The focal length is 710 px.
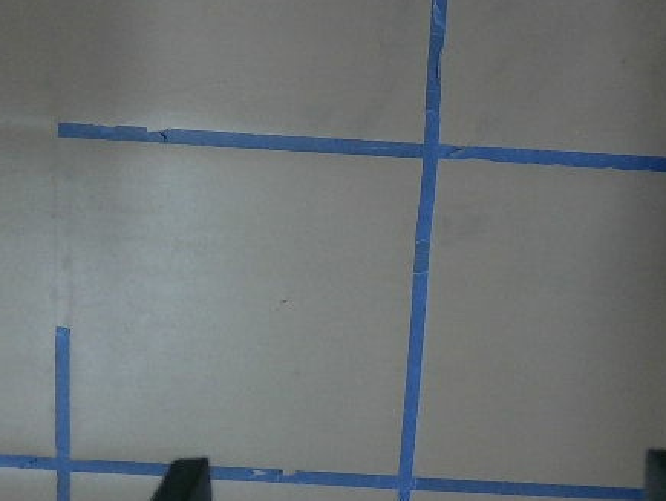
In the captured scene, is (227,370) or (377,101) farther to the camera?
(227,370)

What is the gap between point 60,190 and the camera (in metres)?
0.491

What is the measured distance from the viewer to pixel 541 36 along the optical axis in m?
0.455

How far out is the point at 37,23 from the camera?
0.470 meters

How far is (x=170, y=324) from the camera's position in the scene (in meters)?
0.506

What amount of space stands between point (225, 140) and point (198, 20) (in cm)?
7.9

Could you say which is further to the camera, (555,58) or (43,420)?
(43,420)

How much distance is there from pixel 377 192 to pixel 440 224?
48mm

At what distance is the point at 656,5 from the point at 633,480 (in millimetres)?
333

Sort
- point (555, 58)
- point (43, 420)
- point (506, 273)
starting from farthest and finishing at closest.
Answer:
point (43, 420)
point (506, 273)
point (555, 58)

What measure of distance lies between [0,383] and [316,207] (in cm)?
25.7

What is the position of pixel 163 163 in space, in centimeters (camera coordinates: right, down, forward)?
(-11.4, -5.9, 48.4)

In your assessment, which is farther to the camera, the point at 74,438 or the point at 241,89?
the point at 74,438

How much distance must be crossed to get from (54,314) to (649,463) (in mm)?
447

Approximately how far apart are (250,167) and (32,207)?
5.93 inches

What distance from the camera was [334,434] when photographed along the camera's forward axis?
0.517 meters

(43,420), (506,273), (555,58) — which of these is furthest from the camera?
(43,420)

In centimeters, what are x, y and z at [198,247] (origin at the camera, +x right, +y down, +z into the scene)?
(-9.2, -0.2, 49.5)

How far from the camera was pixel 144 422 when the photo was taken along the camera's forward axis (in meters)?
0.521

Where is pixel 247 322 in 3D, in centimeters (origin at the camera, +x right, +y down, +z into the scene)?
(-5.9, 5.0, 50.4)

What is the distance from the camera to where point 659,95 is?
0.459 metres

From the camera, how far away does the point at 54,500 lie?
536 millimetres

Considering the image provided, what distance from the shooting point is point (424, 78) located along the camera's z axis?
46.5cm
